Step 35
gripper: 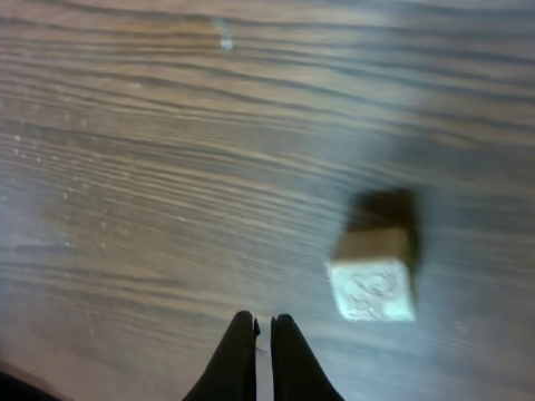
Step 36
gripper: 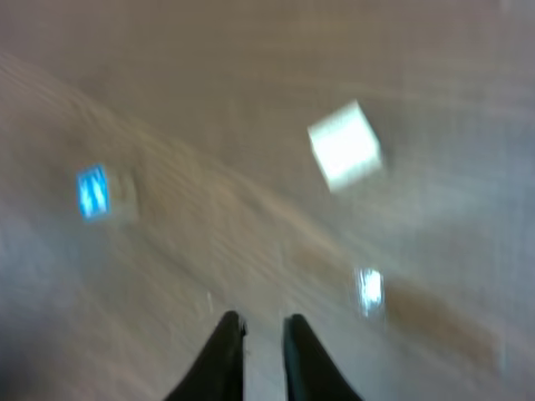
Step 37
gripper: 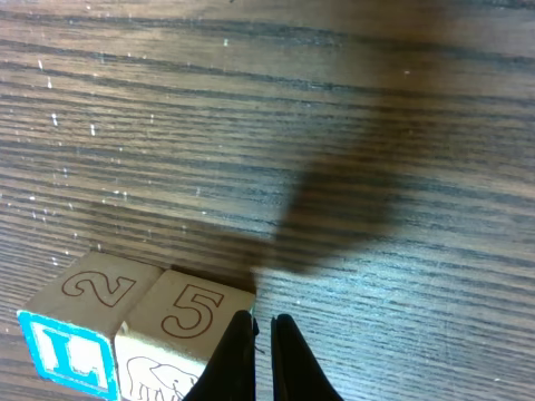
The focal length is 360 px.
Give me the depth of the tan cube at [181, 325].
10.0 centimeters.
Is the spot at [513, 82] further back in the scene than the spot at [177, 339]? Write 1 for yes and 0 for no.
0
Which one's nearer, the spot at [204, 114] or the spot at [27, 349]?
The spot at [204, 114].
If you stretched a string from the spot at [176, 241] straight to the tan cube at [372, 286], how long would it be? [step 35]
12.4 centimeters.
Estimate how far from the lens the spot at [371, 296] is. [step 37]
10.5 centimeters.
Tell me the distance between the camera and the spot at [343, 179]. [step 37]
9.1 centimeters.
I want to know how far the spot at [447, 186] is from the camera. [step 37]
8.5 centimeters.
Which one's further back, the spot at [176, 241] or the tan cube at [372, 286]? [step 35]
The spot at [176, 241].
